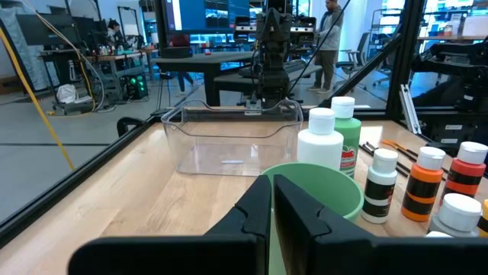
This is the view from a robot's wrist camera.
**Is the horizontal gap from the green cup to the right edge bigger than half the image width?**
No

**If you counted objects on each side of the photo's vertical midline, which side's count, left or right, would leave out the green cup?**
Left

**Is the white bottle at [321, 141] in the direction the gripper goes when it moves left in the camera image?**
No

